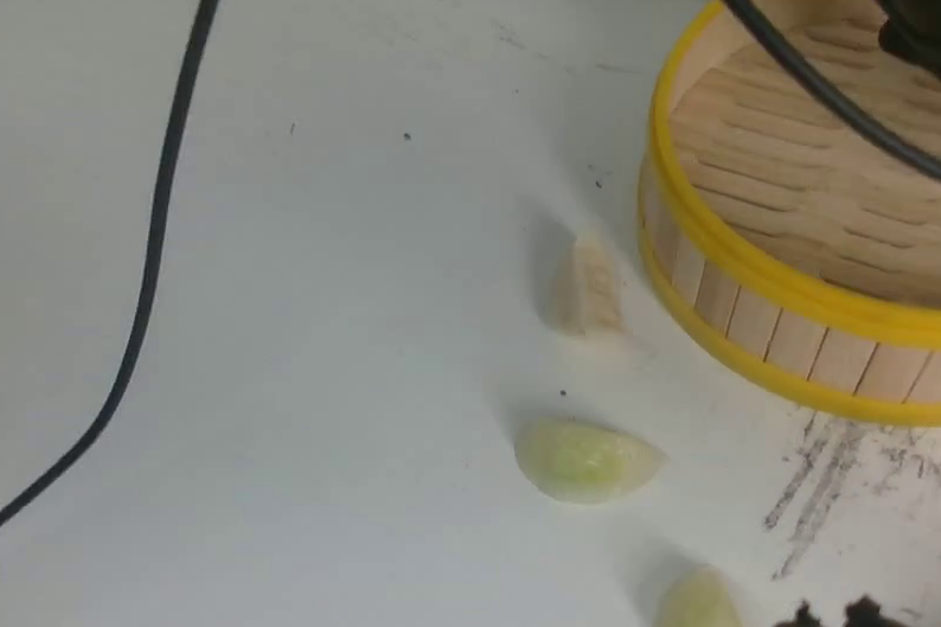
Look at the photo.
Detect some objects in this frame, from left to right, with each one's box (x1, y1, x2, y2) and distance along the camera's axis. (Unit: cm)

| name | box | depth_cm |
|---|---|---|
| beige food piece | [514, 418, 664, 504] | 42.9 |
| beige food piece | [552, 235, 626, 338] | 47.1 |

